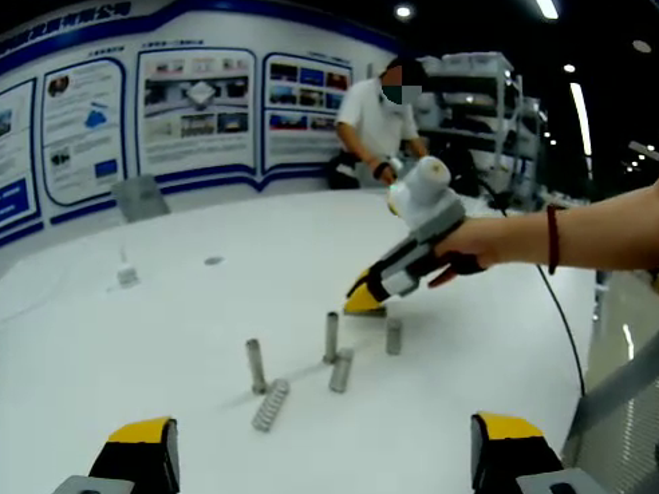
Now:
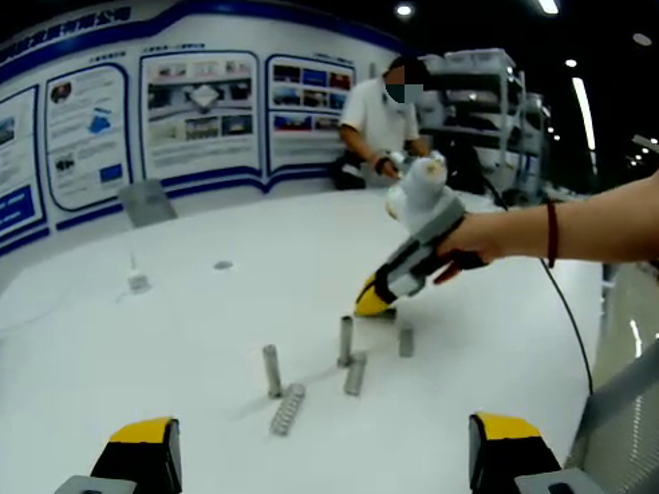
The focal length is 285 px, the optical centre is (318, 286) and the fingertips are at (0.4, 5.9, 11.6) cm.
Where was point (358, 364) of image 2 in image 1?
[344, 361]
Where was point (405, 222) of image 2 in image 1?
[406, 218]
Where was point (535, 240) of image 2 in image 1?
[534, 246]
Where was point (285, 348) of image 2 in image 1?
[271, 344]
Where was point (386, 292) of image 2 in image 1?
[379, 289]
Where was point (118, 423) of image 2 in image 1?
[116, 424]
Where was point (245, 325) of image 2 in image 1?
[234, 322]
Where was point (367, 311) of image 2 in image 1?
[357, 308]
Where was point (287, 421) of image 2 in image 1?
[270, 417]
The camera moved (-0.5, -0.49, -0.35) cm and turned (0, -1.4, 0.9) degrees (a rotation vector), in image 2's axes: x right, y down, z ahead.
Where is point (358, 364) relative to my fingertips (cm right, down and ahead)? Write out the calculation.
Match in image 1: (344, 361)
Lens distortion: small
Without the rotation = (344, 361) rotated by (0, 1.4, -0.9) degrees = (352, 361)
Shift in x = 352 - 358 = -6 px, too small to triangulate
Depth by eye ~ 28.6 cm
Right of the camera ~ 4.1 cm
Down from the camera ~ 8.1 cm
Offset = (right, down, depth) - fingertips = (4.1, 8.1, 28.6) - (0.4, 5.9, 11.6) = (3.7, 2.2, 17.0) cm
Would closing now pinch that exact spot? no
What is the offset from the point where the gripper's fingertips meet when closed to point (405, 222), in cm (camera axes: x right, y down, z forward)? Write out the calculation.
Match in image 1: (406, 218)
Lens distortion: small
Without the rotation = (406, 218) rotated by (0, 1.4, -0.9) degrees = (413, 216)
Shift in x = 413 - 405 = 8 px, too small to triangulate
Depth by eye ~ 27.8 cm
Right of the camera ~ 8.9 cm
Down from the camera ~ -6.6 cm
Offset = (right, down, depth) - fingertips = (8.9, -6.6, 27.8) - (0.4, 5.9, 11.6) = (8.5, -12.5, 16.2) cm
Would closing now pinch that exact spot? no
